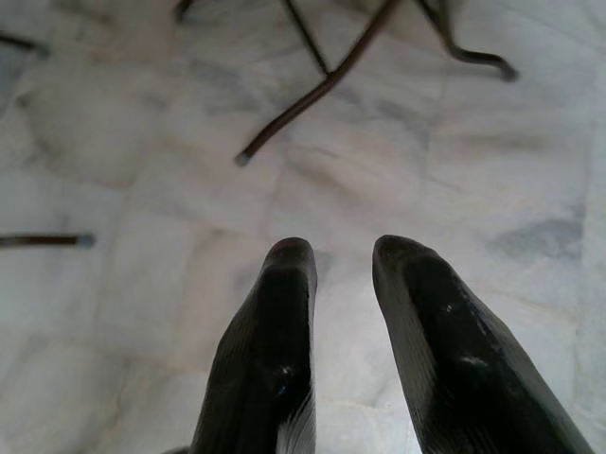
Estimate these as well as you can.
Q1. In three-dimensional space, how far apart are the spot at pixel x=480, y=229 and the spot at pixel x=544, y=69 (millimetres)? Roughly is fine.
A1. About 435 millimeters, straight-line.

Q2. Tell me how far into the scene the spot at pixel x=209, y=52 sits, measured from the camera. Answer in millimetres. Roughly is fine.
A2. Estimated at 880 millimeters.

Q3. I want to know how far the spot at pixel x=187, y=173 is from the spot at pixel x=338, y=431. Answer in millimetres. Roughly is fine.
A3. Best guess: 575 millimeters.

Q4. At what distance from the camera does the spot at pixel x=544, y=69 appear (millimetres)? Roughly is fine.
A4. Approximately 885 millimeters.

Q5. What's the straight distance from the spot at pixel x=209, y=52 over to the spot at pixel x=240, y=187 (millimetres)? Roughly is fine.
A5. 343 millimeters

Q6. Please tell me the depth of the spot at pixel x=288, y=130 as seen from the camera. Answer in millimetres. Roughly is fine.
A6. Depth: 830 millimeters.

